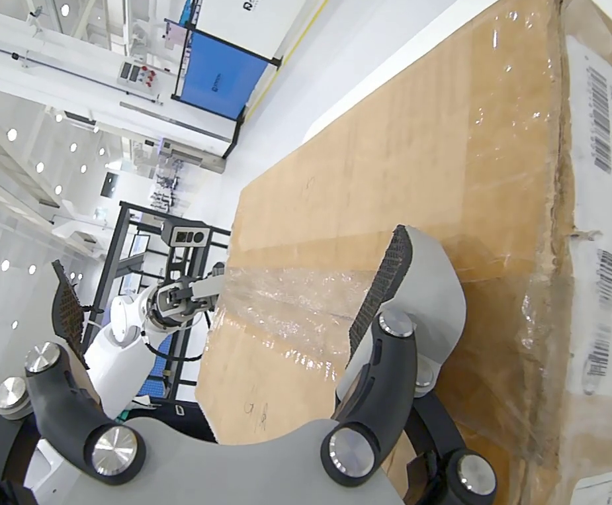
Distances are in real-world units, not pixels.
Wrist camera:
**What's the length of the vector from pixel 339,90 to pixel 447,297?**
228.8 centimetres

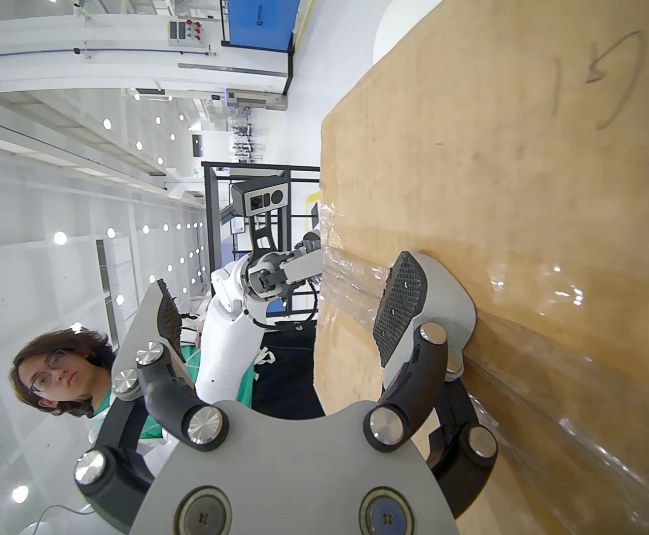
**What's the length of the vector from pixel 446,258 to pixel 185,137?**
638.6 centimetres

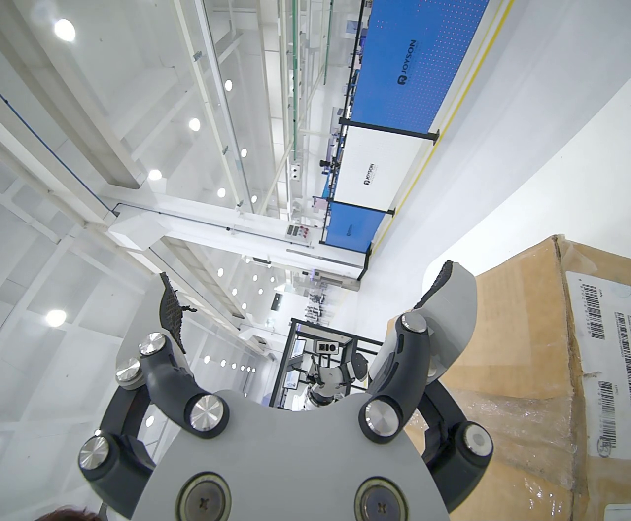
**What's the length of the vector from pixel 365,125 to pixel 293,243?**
248.8 centimetres

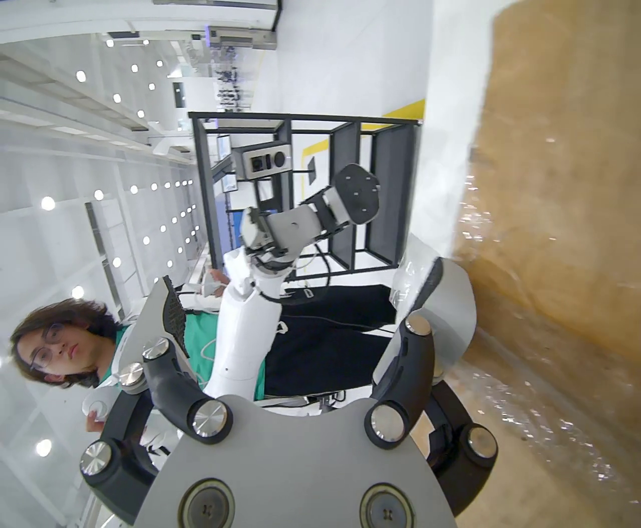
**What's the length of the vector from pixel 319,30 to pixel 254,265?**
273.0 centimetres

